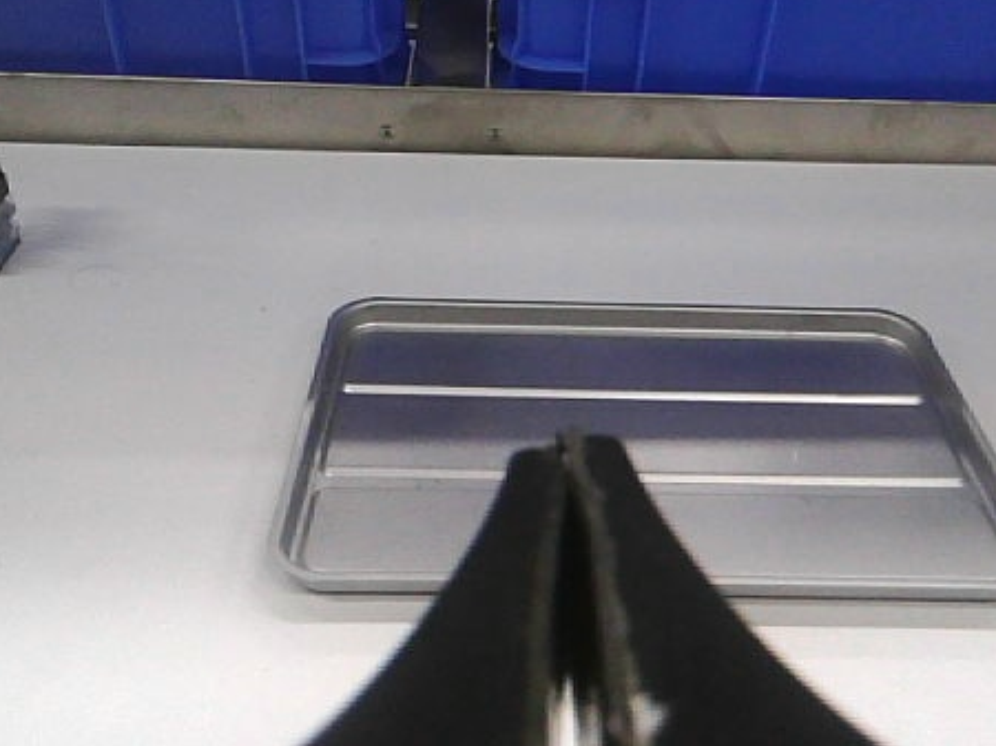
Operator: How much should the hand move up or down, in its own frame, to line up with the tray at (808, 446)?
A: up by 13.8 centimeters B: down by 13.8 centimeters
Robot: B: down by 13.8 centimeters
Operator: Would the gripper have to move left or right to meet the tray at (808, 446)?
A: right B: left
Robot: A: right
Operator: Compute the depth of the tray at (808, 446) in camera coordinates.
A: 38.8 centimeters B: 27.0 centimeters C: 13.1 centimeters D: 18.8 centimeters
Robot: A: 38.8 centimeters
